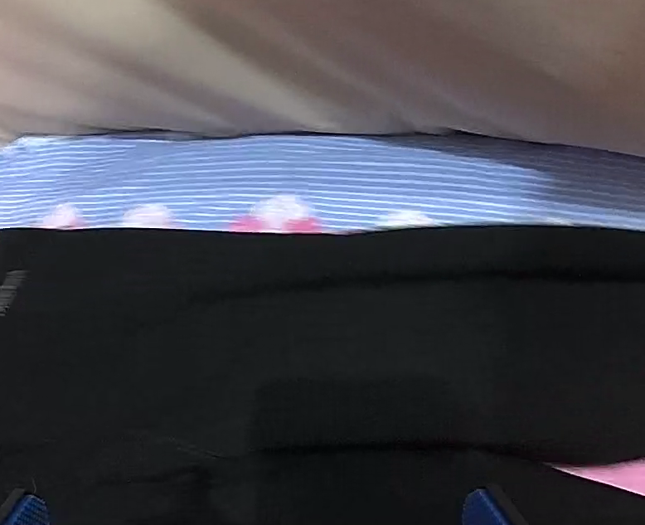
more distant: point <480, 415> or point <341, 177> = point <341, 177>
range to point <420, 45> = 0.281 meters
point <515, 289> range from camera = 0.275 meters
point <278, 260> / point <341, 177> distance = 0.102 meters
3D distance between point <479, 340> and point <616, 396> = 0.081 meters
